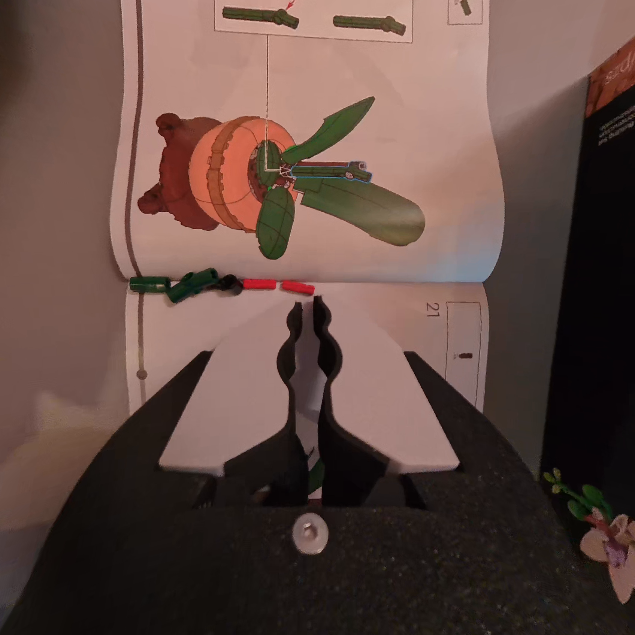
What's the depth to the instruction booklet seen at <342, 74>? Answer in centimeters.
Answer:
15
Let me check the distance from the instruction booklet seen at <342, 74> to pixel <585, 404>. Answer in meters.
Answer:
0.19
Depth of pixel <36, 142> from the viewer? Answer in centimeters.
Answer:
14
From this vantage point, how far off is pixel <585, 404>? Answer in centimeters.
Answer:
14
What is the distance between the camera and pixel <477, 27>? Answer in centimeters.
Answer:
16
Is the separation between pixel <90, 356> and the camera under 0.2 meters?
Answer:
Yes
